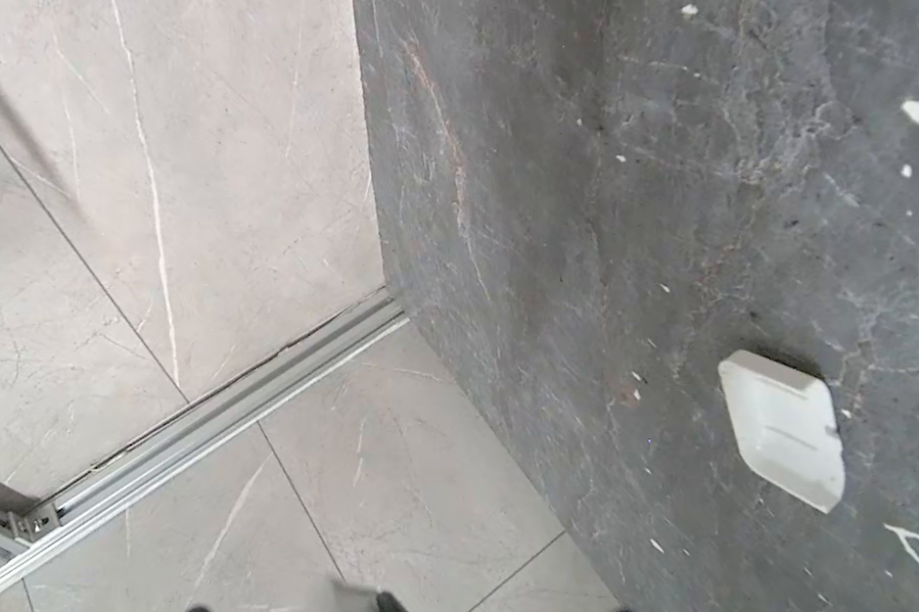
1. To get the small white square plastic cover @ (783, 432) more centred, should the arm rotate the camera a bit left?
No.
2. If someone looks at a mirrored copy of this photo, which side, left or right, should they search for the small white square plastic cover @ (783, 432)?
Left.
